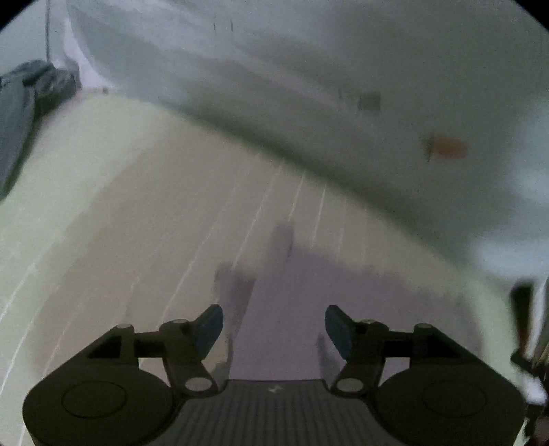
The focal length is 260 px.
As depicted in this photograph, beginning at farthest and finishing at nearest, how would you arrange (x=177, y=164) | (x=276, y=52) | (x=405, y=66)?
(x=177, y=164) > (x=276, y=52) > (x=405, y=66)

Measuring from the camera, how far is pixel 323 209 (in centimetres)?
35.3

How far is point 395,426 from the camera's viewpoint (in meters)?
0.041

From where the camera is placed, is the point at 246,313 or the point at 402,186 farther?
the point at 402,186

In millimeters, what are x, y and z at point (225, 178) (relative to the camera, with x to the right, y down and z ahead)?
(-60, -90, 322)

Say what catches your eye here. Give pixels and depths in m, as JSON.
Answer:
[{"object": "light blue-white fabric wall", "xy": [309, 86], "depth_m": 0.261}]

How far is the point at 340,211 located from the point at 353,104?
0.514 feet

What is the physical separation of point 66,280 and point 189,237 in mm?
137

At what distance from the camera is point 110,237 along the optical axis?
22.1 cm

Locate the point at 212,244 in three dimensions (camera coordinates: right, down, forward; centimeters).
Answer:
(-6.1, -0.3, 26.1)

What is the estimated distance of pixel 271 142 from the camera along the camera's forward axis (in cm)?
36.1

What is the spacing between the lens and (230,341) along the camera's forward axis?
204 millimetres

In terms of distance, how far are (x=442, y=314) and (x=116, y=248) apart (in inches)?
17.75

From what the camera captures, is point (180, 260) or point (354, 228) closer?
point (180, 260)

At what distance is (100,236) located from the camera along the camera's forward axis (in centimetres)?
21.7

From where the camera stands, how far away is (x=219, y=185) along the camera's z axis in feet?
1.022

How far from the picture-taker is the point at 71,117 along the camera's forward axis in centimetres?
29.3

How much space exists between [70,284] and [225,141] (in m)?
0.297
